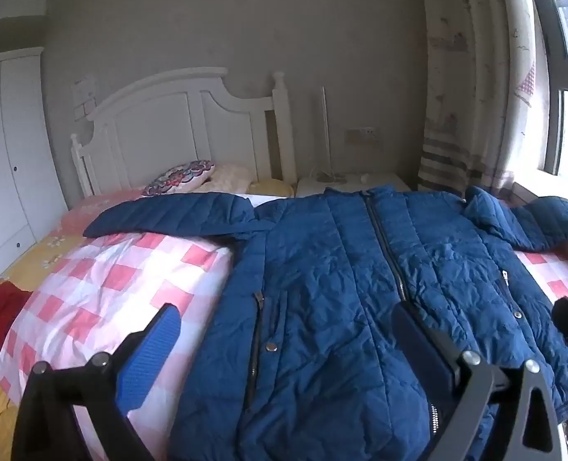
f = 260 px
Report the point-to-point distance between the white wooden headboard located at 175,127 and the puffy blue quilted zip-up jacket located at 349,292. In cm, please. Number only.
132.5
Let me know the depth of the white wooden headboard located at 175,127. In cm, please. Number only.
123.3
Checking: how far is the pink-and-white checked duvet located at 113,288 from my camera right now (cm)? Number only.
34.2
which is deeper the patterned round cushion located at 182,177 or the puffy blue quilted zip-up jacket located at 349,292
patterned round cushion
How far from the camera would you say the surface at 297,73 is (cm)? Number only.
107.3
depth of the surface at 130,179
In cm, please. Number only.
140.0
